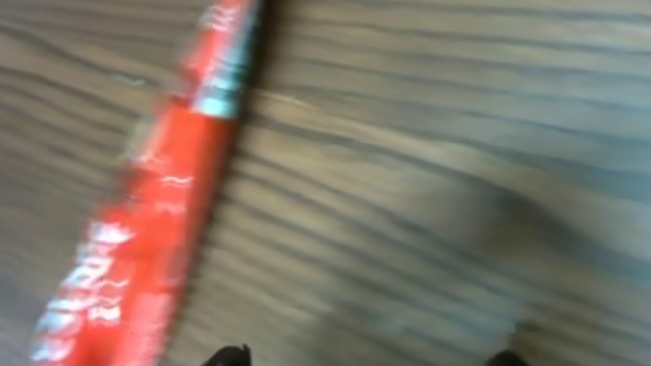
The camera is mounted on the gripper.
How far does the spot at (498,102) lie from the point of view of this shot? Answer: From the lens, the spot at (498,102) is about 12.0 cm away.
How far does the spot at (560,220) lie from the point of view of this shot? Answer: From the lens, the spot at (560,220) is about 11.2 cm away.
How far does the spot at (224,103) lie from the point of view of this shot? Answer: From the lens, the spot at (224,103) is about 12.8 cm away.
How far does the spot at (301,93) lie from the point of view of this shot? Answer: From the lens, the spot at (301,93) is about 14.0 cm away.
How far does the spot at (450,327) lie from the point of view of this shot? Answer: From the lens, the spot at (450,327) is about 11.8 cm away.
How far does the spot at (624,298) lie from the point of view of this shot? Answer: From the lens, the spot at (624,298) is about 10.5 cm away.
